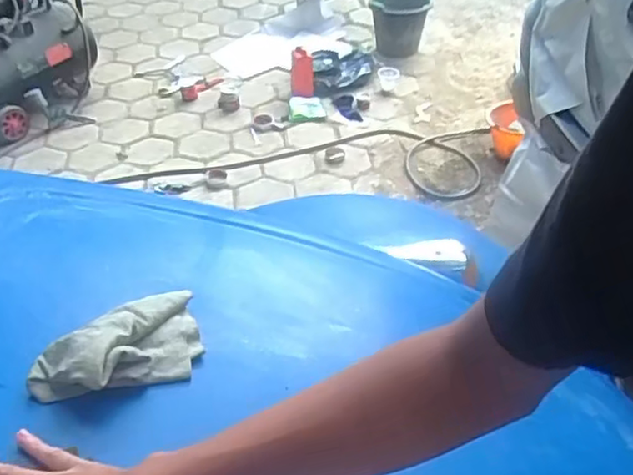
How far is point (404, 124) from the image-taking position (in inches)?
93.83

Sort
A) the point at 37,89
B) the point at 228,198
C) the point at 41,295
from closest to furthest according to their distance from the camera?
the point at 41,295 → the point at 228,198 → the point at 37,89

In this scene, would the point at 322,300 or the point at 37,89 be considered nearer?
the point at 322,300

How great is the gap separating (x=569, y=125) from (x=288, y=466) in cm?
124.1

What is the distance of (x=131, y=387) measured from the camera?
21.69 inches

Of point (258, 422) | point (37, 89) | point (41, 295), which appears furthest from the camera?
point (37, 89)

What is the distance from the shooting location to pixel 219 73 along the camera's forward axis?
2701mm

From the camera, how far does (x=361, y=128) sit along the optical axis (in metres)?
2.368

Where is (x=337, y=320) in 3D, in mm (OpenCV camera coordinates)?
(22, 88, 680)

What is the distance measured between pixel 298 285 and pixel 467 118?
1.903 m

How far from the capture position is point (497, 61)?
8.741 feet

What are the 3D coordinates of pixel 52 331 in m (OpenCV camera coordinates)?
(-0.248, 0.089, 0.597)

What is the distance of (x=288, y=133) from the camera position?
236.9 cm

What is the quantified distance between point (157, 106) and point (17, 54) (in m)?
0.531

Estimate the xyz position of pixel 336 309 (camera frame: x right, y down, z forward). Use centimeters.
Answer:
(2.2, 7.8, 69.5)

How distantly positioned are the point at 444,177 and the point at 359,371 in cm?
185.0

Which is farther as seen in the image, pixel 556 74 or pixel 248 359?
pixel 556 74

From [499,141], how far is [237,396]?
1934mm

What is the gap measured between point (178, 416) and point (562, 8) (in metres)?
1.197

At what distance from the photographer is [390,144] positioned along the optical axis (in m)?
2.294

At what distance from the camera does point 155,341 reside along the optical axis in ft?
1.922

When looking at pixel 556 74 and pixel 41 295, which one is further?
pixel 556 74

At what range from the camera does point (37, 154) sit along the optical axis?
90.14 inches
